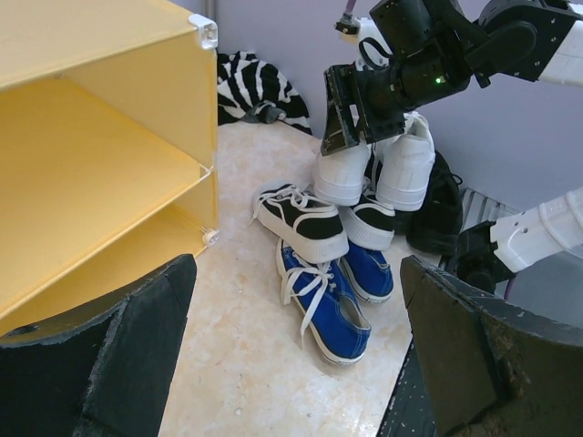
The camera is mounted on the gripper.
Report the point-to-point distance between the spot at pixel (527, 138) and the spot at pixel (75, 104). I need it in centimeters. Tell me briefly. About 81.6 centimetres, straight-line.
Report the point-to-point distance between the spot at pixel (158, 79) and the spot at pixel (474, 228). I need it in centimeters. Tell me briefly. About 49.4 centimetres, straight-line.
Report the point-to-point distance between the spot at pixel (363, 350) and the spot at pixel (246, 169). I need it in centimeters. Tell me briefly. About 44.2 centimetres, straight-line.
